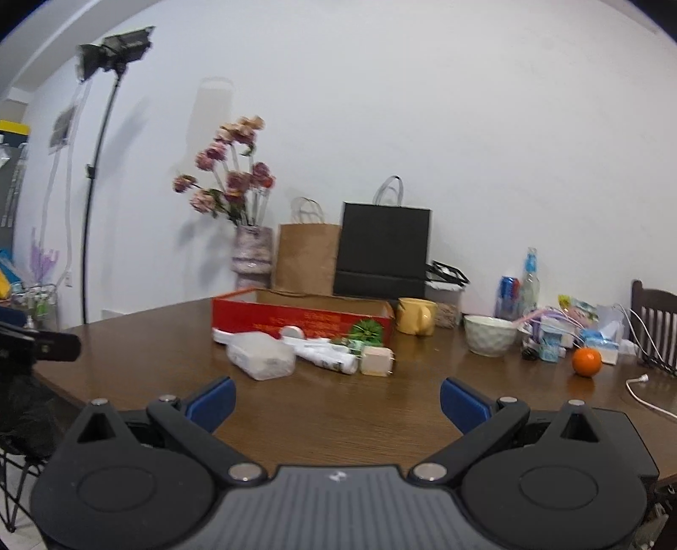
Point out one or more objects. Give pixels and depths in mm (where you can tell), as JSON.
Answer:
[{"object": "beige cube charger", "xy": [376, 361], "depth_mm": 445}, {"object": "white cable", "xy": [634, 395]}, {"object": "yellow mug", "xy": [417, 315], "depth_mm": 724}, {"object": "translucent plastic case", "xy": [260, 354], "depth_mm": 391}, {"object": "red cardboard box", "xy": [295, 317], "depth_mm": 543}]

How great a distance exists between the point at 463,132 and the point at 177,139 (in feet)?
3.688

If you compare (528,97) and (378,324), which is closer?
(378,324)

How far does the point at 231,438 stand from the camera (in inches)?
10.00

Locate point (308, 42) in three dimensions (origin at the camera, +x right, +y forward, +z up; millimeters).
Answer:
(-124, 915, 1039)

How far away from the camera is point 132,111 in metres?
1.114

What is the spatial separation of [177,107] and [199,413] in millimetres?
1492

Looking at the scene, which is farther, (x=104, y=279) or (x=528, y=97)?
(x=104, y=279)

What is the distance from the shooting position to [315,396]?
362 millimetres

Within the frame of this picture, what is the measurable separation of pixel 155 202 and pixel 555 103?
1.645 m

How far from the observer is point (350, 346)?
1.647ft

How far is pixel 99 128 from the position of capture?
117.3cm

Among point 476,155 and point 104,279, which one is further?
point 104,279

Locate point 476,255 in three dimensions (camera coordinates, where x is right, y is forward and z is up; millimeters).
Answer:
(426, 914, 155)

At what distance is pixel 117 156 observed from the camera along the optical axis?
115.7 cm

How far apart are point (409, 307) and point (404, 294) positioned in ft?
0.416

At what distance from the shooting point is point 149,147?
111.0cm

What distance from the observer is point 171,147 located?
3.561ft
